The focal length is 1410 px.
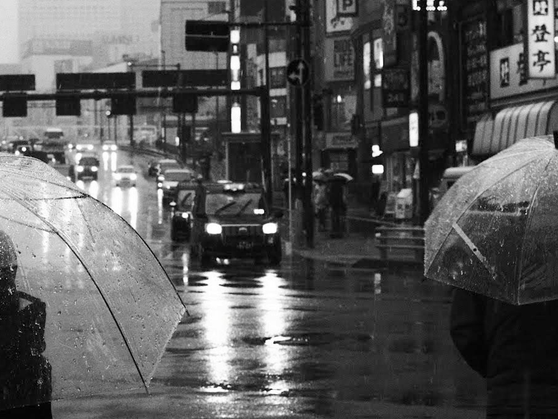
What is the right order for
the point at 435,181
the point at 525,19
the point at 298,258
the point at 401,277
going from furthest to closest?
the point at 435,181
the point at 525,19
the point at 298,258
the point at 401,277

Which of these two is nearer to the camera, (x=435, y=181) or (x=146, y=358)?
(x=146, y=358)

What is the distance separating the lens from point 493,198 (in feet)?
20.0

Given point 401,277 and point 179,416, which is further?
point 401,277

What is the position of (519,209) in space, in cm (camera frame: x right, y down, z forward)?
(101, 0, 604)

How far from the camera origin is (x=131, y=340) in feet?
15.5

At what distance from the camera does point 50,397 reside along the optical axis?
13.9 feet

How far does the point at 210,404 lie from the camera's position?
12843mm

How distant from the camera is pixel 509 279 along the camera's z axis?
5.65 meters

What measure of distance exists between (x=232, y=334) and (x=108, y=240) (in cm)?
1354

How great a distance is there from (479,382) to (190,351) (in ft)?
12.5

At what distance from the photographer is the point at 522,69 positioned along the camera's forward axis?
45.7 meters

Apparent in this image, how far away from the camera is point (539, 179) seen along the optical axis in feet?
19.7

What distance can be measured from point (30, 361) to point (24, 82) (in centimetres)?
7342

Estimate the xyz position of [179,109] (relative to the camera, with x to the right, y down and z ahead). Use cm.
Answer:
(-536, -539, 7550)

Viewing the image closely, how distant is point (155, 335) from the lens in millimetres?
4860

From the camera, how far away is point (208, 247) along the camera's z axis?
108 feet

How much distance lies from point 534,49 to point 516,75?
4841 mm

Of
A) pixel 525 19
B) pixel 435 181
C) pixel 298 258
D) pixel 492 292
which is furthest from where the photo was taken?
pixel 435 181

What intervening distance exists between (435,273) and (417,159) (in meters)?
36.4

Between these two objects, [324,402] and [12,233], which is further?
[324,402]

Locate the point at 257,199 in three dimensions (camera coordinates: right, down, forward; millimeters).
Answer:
(-523, -237, 34090)

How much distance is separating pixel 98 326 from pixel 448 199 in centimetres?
230
